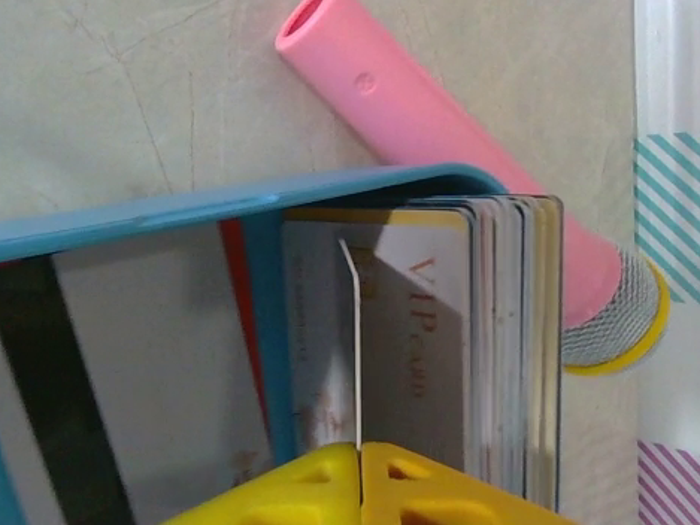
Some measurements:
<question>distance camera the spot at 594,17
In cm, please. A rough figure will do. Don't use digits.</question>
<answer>Twenty-six centimetres.</answer>
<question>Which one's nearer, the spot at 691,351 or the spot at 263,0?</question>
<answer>The spot at 263,0.</answer>
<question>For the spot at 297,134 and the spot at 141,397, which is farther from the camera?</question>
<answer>The spot at 297,134.</answer>
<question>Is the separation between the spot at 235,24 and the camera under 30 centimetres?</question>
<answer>Yes.</answer>
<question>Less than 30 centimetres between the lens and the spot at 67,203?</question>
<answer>Yes.</answer>
